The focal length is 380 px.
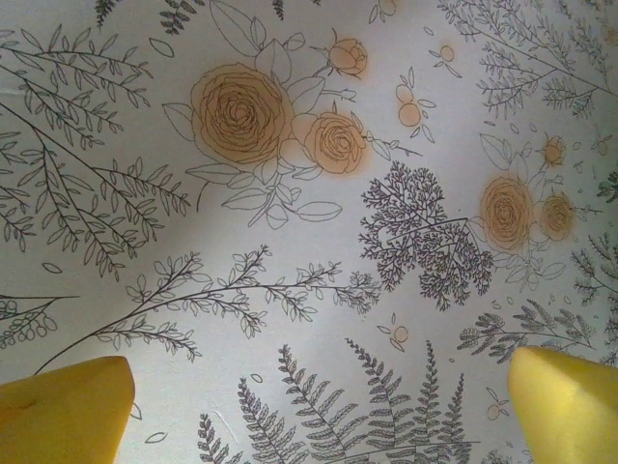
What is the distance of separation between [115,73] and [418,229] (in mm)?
138

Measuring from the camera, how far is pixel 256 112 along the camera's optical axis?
14.8 cm

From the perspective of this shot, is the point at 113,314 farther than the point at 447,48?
No

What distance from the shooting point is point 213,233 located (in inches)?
5.50

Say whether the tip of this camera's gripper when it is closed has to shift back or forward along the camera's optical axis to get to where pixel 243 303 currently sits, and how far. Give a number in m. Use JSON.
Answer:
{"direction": "forward", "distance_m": 0.050}

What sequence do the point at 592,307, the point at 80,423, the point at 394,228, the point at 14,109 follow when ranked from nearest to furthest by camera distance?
the point at 80,423 → the point at 14,109 → the point at 394,228 → the point at 592,307

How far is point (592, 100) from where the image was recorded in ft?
0.774

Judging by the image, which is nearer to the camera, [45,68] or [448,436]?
[45,68]

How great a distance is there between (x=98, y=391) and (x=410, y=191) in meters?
0.143

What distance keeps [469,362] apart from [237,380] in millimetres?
117

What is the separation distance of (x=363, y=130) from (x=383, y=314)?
8.2cm

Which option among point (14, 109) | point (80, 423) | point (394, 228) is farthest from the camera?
point (394, 228)

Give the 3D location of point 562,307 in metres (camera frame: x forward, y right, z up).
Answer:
(0.217, 0.146, -0.044)

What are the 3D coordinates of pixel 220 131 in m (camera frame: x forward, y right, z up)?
(0.142, -0.035, 0.038)

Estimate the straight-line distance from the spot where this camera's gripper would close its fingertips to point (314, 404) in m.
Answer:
0.069

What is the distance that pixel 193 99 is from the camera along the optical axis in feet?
0.455

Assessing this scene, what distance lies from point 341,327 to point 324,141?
7.9 cm

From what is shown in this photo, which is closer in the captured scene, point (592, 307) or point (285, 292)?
point (285, 292)

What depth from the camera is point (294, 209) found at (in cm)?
15.3

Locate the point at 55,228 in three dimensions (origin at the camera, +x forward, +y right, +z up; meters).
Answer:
(0.120, -0.083, 0.001)

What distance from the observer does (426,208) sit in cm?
18.0

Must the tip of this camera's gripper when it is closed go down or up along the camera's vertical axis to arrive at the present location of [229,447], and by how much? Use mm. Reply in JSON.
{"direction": "down", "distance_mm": 45}

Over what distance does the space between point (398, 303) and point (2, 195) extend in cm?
15.2

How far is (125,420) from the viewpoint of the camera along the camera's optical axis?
0.092 meters

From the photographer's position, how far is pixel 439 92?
186 mm

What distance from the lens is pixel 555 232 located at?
21.7 centimetres

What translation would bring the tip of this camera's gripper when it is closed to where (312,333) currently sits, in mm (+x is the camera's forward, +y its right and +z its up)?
(60, -2, -7)
